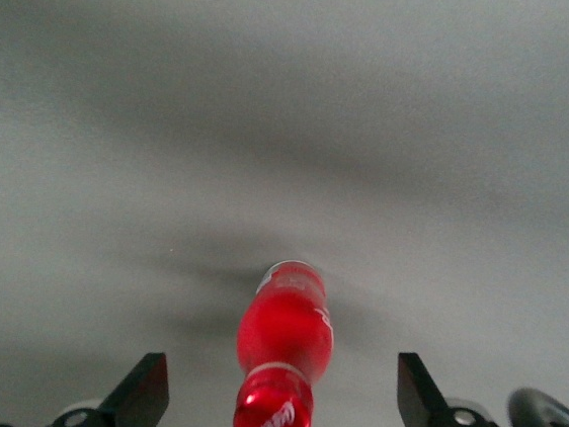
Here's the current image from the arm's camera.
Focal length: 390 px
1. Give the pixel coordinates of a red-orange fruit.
no red-orange fruit visible
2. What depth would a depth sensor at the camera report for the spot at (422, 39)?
11.7 inches
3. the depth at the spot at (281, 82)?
11.9 inches
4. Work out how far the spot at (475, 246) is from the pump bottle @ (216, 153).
no pump bottle in this image
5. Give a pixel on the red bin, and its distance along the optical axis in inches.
red bin not visible
